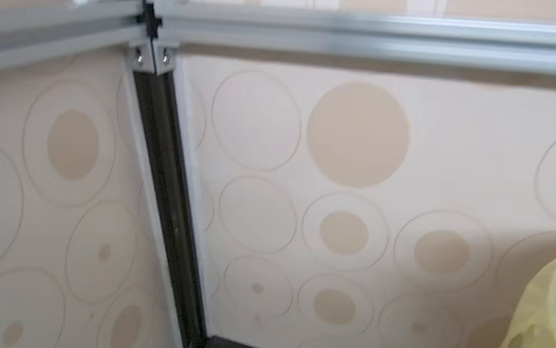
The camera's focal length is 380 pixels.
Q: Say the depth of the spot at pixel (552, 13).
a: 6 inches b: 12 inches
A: b: 12 inches
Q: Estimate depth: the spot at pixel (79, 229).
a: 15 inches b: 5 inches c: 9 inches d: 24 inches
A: a: 15 inches
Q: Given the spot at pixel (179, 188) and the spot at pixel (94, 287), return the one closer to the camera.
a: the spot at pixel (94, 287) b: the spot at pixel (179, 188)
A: a: the spot at pixel (94, 287)
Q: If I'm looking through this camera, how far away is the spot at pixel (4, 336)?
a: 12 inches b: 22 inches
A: a: 12 inches
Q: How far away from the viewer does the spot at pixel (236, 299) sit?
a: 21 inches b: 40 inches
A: a: 21 inches
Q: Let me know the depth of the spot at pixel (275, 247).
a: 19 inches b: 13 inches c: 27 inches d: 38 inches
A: a: 19 inches
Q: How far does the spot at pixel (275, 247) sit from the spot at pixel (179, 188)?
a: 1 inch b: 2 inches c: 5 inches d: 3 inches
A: c: 5 inches
